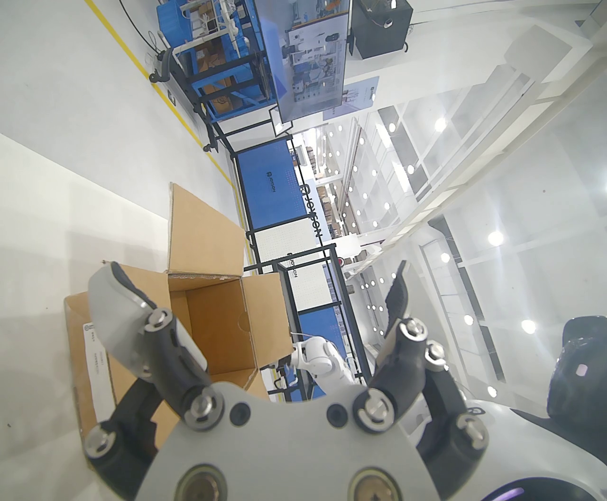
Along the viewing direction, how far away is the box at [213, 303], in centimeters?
56.7 centimeters
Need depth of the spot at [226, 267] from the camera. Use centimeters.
45.6 centimeters
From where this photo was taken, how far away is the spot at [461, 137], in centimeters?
394.5 centimeters
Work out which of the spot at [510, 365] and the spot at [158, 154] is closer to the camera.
The spot at [158, 154]
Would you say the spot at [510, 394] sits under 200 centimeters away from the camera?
Nope
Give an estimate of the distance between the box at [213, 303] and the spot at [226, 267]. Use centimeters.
16.1 centimeters
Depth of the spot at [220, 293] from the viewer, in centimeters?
56.7 centimeters
